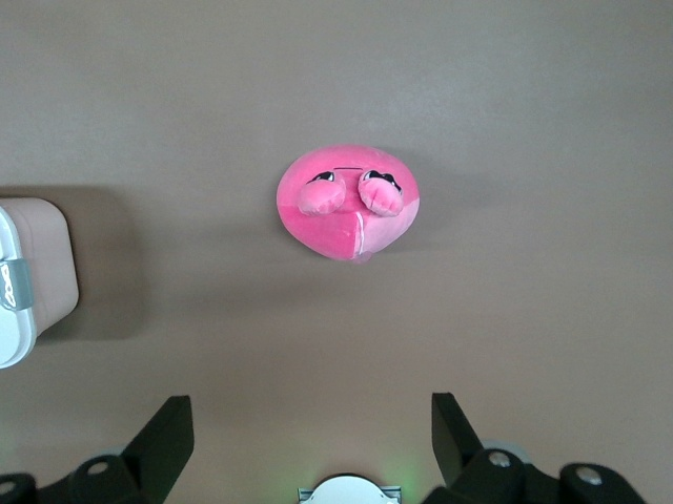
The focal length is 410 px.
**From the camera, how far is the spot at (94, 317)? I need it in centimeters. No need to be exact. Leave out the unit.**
68

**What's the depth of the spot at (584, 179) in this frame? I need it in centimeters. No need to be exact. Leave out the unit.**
59

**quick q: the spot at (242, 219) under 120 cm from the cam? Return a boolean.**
True

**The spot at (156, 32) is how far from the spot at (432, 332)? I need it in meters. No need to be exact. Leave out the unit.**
0.61

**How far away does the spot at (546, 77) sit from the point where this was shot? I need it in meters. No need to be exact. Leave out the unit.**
0.56

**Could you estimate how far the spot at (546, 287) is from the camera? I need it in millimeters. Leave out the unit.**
630

